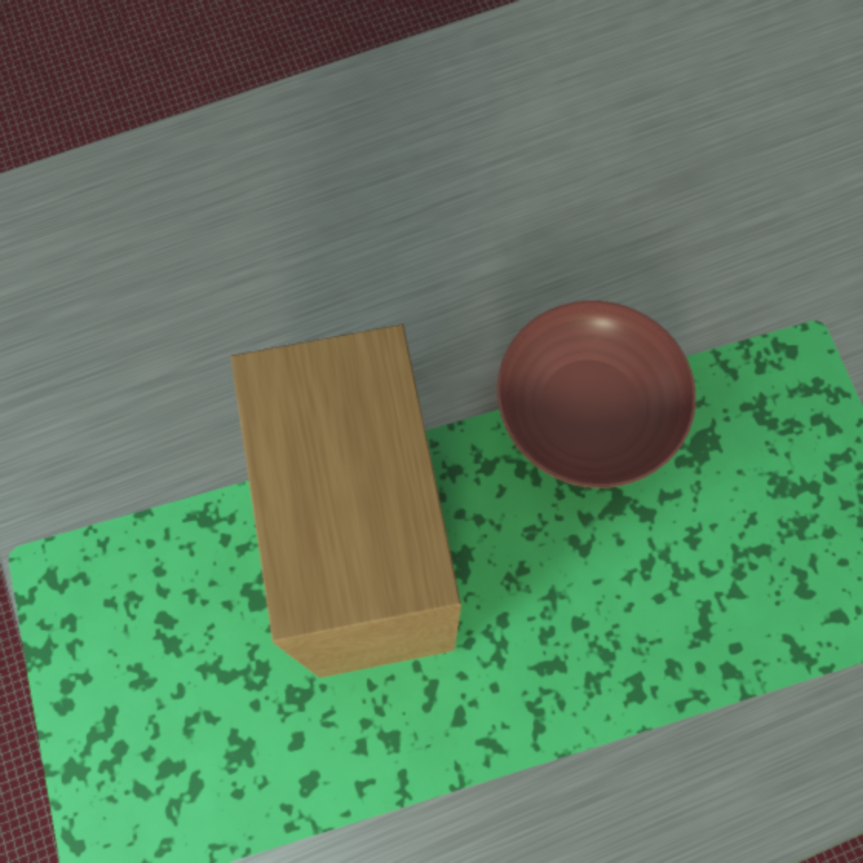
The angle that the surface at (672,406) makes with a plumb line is 48°.
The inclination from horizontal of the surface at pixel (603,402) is 0°.
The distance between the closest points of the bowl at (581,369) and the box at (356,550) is 5.3 cm.
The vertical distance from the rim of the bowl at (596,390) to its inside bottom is 2.7 cm.
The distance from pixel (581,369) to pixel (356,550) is 26.4 cm.
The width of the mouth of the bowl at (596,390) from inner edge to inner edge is 11.5 cm.
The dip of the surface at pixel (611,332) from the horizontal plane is 39°.
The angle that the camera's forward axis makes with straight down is 18°.
